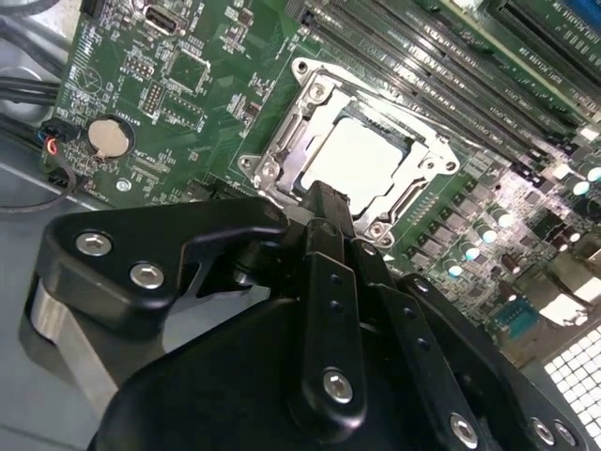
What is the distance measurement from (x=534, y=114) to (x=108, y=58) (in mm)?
211

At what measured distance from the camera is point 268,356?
0.071 m

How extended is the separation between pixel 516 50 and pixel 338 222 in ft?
0.415

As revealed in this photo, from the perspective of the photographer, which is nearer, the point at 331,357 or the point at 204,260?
the point at 331,357

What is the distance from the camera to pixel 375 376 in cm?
7.8

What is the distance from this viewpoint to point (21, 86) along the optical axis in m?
0.190

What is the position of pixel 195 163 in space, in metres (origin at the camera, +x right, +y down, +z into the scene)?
(-0.056, -0.032, 0.201)

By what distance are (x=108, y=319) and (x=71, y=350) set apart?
1.0cm

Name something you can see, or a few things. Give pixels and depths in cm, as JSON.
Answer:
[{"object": "cpu", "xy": [362, 155], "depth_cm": 19.0}, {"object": "metal-framed socket", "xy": [283, 151], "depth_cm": 19.2}]

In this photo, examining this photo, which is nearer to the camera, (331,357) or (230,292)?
(331,357)

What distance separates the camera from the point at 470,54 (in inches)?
6.75

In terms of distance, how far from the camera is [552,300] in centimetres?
21.1

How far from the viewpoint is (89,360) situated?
0.065 m

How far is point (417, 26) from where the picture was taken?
166 millimetres

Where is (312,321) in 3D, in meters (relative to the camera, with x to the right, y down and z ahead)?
(0.003, 0.020, 0.075)

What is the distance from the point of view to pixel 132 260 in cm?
7.2

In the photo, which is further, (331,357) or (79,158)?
(79,158)

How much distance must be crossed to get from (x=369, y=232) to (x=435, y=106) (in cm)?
7.6
